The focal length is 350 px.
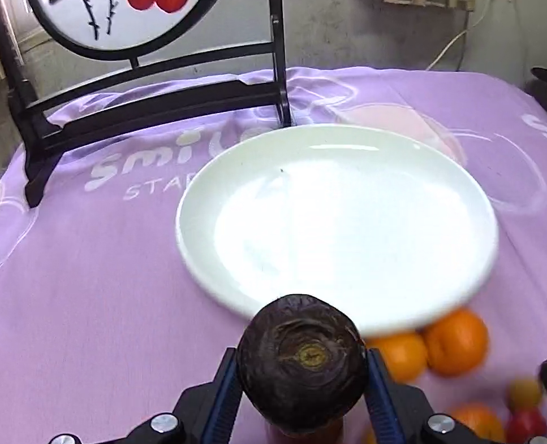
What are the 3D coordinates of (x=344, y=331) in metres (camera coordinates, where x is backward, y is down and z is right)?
(-0.106, 0.035, 0.023)

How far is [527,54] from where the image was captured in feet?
3.009

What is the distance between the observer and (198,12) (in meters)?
0.308

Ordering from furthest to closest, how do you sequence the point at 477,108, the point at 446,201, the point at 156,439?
the point at 477,108 > the point at 446,201 > the point at 156,439

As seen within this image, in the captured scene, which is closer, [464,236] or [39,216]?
[464,236]

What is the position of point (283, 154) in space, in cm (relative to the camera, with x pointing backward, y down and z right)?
(-35.5, -7.0, 0.9)

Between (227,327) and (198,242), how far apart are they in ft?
0.237

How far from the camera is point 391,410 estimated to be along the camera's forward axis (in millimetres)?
77

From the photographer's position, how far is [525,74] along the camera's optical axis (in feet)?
3.199

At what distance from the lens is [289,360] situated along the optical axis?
0.098 metres

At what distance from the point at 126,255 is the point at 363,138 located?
0.856 ft

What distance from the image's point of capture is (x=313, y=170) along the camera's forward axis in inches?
13.57

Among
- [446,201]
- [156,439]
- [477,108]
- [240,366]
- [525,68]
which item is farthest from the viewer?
[525,68]

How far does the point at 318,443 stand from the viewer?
15.3cm

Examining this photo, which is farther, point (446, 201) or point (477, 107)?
point (477, 107)

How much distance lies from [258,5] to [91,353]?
0.964 meters

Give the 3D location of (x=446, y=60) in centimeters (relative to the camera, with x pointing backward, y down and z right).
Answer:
(-96.3, -55.8, 55.1)

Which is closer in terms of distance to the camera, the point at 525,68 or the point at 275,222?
the point at 275,222

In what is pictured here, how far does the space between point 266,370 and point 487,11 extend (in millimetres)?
1266

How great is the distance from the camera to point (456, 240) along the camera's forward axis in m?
0.258

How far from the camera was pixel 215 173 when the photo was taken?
322mm

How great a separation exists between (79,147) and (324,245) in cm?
40.4
